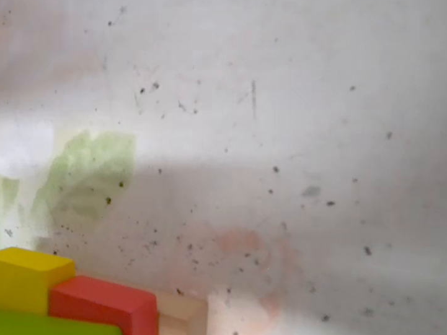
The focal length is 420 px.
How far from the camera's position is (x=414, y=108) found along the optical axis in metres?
0.11

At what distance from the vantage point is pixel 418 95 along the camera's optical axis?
0.11 metres

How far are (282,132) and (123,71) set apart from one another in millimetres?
54

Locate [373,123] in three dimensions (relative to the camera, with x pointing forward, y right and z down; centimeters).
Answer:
(11.2, 3.4, -0.9)

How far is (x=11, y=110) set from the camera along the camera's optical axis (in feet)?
0.50

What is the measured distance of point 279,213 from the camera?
0.12 meters

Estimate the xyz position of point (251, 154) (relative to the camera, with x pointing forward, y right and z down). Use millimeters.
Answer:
(122, 6, -3)

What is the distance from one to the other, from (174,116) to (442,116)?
0.07m

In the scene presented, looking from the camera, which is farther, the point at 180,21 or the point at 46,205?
the point at 46,205

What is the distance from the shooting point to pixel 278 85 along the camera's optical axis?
0.12m

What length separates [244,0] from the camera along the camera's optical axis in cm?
12.1

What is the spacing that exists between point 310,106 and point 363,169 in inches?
0.77

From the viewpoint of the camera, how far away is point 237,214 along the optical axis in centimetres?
12.4

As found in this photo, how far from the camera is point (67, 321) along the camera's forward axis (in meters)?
0.11

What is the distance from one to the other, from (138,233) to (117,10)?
0.07m

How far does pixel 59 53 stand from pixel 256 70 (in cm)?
7.1

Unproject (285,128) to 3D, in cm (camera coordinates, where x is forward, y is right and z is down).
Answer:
(11.9, 1.5, -0.9)

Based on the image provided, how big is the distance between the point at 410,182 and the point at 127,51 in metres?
0.09

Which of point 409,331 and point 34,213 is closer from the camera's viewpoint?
point 409,331

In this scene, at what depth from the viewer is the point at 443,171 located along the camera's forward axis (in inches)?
4.26
